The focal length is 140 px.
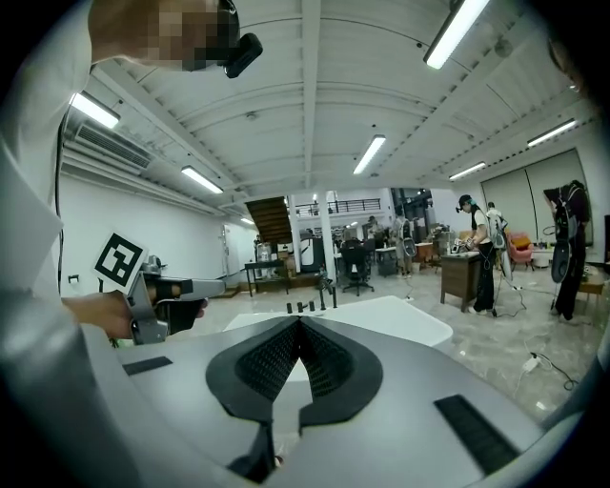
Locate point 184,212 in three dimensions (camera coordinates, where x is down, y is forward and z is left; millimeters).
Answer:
(-806, 2959, 2962)

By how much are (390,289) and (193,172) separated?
408.0 cm

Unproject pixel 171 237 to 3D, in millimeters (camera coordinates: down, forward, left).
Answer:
(-144, 2513, 2900)

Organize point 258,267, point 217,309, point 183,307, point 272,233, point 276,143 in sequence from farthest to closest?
point 272,233 → point 258,267 → point 217,309 → point 276,143 → point 183,307

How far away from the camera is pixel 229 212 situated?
415.6cm

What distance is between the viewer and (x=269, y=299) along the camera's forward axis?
2.96 meters

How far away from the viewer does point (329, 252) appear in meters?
3.65

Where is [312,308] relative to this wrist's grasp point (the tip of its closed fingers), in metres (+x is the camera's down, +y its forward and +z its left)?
(0.480, 1.035, -0.081)

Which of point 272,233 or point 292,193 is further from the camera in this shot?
point 272,233

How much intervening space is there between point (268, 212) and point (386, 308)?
4163 mm

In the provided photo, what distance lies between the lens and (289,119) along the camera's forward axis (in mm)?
1570

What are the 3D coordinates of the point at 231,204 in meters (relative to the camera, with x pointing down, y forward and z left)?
(-1.081, 3.595, 1.951)

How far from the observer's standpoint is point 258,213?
4451 millimetres

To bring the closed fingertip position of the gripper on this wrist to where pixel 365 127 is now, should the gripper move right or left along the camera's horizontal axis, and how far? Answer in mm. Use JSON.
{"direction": "right", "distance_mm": 961}

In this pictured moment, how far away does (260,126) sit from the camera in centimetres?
160.5

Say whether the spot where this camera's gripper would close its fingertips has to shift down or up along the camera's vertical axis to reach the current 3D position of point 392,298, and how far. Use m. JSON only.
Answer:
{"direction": "down", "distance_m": 0.438}

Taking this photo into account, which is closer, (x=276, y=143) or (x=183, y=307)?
(x=183, y=307)

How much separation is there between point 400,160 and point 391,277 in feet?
9.04

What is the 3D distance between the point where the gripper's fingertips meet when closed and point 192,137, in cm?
246.7

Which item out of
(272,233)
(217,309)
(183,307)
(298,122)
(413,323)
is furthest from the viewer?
(272,233)

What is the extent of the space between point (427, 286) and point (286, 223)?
4307 mm

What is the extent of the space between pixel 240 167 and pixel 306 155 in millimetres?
1304

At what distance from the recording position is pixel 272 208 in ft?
14.29

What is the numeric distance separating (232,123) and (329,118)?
4.273ft

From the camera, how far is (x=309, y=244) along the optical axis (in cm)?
407.3

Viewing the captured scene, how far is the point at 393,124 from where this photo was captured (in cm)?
161.8

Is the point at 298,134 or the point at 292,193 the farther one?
the point at 292,193
